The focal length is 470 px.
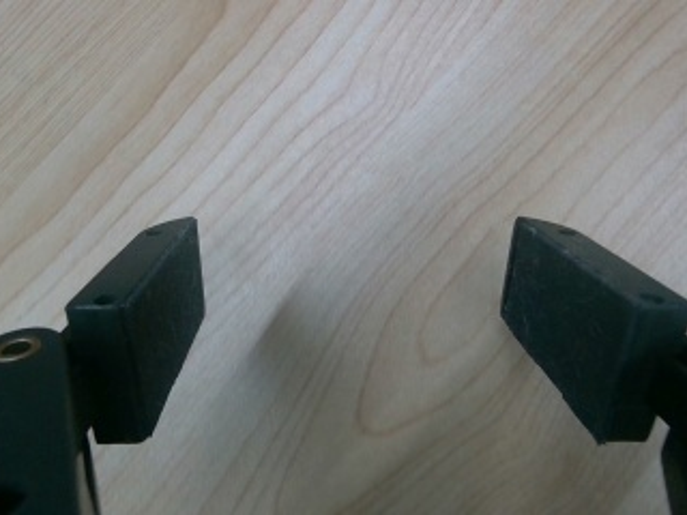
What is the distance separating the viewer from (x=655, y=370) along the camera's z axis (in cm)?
6.9

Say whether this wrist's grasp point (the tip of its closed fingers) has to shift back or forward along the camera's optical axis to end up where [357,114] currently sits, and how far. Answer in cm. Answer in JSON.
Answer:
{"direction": "forward", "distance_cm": 2.1}

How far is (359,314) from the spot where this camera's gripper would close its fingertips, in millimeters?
13

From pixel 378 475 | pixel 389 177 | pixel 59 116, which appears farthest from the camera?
pixel 59 116

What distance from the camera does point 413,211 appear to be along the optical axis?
0.400ft

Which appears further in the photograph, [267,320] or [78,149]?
[78,149]

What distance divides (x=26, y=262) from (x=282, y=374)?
3.47 inches

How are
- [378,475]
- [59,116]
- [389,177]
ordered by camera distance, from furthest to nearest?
[59,116] > [389,177] > [378,475]

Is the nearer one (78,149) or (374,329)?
(374,329)

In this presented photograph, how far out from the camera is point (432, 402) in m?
0.11

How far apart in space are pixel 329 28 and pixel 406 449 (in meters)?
0.12

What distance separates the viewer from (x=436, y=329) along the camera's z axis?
4.42 inches

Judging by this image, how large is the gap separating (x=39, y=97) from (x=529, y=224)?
0.16 meters

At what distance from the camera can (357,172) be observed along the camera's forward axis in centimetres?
12.7

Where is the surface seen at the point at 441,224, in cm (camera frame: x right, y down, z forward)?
(2.5, -0.8, 12.0)

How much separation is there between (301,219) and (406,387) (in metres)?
0.05

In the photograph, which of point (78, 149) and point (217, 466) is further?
point (78, 149)

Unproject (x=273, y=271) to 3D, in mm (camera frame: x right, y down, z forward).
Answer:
(-19, 4, 123)

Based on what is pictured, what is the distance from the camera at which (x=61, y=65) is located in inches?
6.20

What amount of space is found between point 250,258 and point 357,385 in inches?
1.72

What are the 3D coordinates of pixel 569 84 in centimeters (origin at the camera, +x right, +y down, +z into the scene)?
(6.0, -4.6, 12.5)

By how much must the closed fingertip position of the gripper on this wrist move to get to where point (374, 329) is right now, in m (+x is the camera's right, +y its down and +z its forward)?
(0.003, 0.016, 0.003)

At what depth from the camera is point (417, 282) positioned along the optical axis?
11.6 centimetres

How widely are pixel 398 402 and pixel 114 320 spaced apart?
0.07 m

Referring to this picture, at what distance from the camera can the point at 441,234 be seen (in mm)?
119

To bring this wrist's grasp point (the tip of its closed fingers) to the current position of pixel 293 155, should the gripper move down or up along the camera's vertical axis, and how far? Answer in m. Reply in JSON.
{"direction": "up", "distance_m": 0.031}

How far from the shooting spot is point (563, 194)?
4.61 inches
